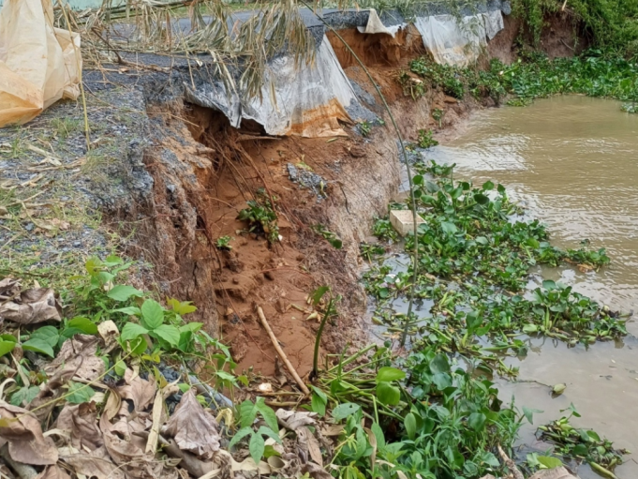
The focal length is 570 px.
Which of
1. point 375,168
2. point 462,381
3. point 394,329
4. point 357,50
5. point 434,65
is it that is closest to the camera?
point 462,381

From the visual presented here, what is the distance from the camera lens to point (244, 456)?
1.74 meters

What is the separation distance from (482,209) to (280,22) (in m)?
2.79

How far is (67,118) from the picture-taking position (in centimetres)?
338

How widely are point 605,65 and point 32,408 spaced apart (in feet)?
44.9

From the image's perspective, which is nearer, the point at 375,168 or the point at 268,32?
the point at 268,32

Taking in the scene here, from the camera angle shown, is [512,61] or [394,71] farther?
[512,61]

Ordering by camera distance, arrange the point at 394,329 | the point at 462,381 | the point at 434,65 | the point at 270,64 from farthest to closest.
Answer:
1. the point at 434,65
2. the point at 270,64
3. the point at 394,329
4. the point at 462,381

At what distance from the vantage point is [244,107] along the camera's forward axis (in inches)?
186

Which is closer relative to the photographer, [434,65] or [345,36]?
[345,36]

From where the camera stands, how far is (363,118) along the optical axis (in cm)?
675

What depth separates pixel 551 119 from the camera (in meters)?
9.35

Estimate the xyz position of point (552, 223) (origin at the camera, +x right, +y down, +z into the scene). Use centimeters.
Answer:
(242, -16, 588)

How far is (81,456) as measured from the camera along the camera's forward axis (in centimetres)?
144

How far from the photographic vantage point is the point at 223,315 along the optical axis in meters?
3.68

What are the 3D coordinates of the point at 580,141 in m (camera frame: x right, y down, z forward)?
(3.82, -1.44, 8.28)

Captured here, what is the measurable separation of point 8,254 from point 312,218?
9.91 feet

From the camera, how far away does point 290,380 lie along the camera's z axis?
321cm

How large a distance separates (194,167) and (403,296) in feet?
6.59

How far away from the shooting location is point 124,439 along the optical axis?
1571mm

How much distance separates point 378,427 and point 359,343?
5.22 ft

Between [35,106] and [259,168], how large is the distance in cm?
205

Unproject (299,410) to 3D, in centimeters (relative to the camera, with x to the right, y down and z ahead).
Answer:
(-9, 81, 270)
